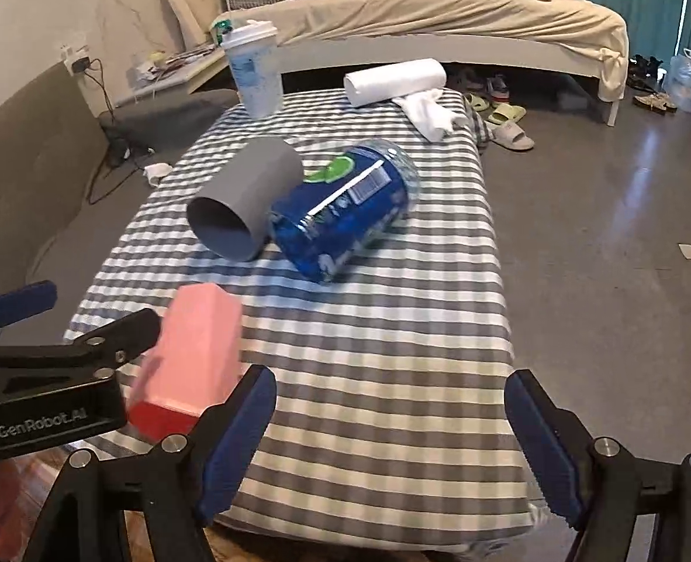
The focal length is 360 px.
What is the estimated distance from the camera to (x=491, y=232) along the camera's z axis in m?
0.28

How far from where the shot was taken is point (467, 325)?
0.23 m

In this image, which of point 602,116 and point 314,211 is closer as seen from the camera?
point 314,211

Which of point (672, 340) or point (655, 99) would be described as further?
point (655, 99)

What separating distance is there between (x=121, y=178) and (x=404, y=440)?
1116 mm

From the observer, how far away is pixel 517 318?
2.568 ft

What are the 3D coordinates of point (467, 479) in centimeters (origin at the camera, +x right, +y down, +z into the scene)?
(6.2, 10.7, 16.4)

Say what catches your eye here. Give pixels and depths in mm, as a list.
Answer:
- pink cup (194, 350): 186 mm

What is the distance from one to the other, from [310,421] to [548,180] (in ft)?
4.04

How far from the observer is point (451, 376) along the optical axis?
8.08 inches

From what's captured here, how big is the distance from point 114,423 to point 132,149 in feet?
3.99

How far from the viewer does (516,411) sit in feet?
0.31

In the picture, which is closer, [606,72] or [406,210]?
[406,210]

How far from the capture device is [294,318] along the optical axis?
254 millimetres

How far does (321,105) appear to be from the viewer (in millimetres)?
501

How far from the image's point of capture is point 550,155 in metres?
1.19

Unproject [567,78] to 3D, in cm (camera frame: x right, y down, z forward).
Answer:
(127.1, -120.5, 157.6)

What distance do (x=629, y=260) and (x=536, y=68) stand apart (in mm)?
983
